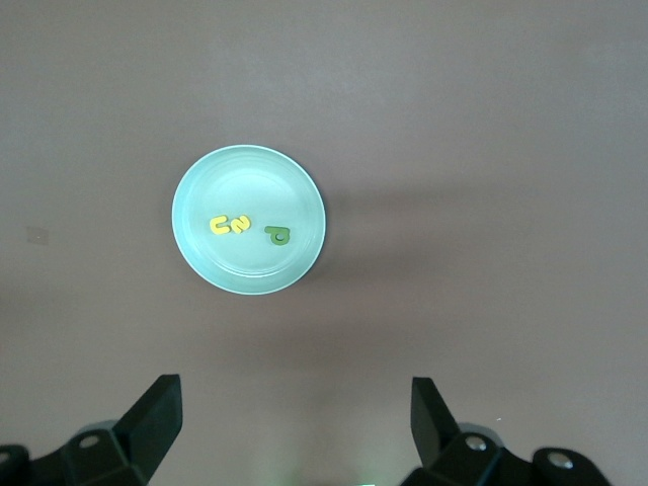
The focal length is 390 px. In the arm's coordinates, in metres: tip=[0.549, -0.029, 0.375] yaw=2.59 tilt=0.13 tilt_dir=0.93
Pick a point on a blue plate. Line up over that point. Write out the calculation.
Blue plate: pixel (248, 217)
Going straight down, the gripper lands at: (318, 224)
Gap right in the image ≈ -0.094 m
Gap up in the image ≈ 0.006 m
Image right, in the arm's axes = (cos(yaw), sin(yaw)) = (cos(2.59), sin(2.59)) = (-0.852, 0.524)
Image up, in the arm's axes = (-sin(yaw), cos(yaw)) = (-0.524, -0.852)
Move = gap right × image right + gap up × image up = -0.094 × (-0.852, 0.524) + 0.006 × (-0.524, -0.852) = (0.077, -0.054) m
Goal = tip + move = (0.549, -0.029) + (0.077, -0.054) = (0.626, -0.083) m
Distance to move = √(0.077² + (-0.054)²) = 0.094 m
Lined up already (within 0.02 m)? 0.094 ≥ 0.02, so no
